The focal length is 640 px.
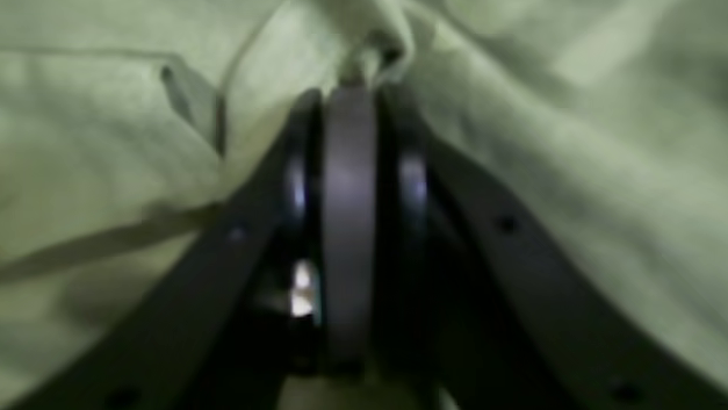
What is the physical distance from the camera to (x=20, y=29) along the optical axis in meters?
0.13

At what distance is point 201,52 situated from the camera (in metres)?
0.13

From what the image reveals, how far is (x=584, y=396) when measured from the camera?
5.9 cm

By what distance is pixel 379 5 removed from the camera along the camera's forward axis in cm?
11.4

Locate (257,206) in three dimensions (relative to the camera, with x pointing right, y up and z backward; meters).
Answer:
(-0.015, 0.000, -0.090)

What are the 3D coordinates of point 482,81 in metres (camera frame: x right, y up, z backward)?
(0.021, 0.022, -0.114)

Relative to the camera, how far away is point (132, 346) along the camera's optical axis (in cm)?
6.6

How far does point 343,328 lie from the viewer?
0.10 meters

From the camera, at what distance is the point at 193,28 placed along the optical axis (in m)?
0.12

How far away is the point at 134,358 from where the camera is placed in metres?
0.07

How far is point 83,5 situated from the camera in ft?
0.42

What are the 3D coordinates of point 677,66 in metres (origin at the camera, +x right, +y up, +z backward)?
(0.061, 0.027, -0.122)
